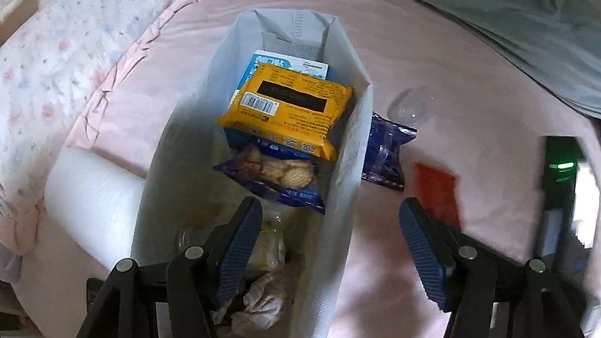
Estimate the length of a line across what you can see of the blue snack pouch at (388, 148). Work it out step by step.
Real size ≈ 7.0 cm
Edge pixels: (380, 185), (394, 123)
Apparent size = √((394 - 380)² + (185 - 123)²) = 64 px
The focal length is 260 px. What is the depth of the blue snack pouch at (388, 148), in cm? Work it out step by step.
Distance = focal length · real size / apparent size = 260 · 7.0 / 64 = 28.4 cm
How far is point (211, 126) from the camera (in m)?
0.219
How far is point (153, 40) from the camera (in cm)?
32.9
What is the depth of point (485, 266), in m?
0.062
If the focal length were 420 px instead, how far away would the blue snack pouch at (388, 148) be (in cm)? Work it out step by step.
Distance = focal length · real size / apparent size = 420 · 7.0 / 64 = 45.9 cm
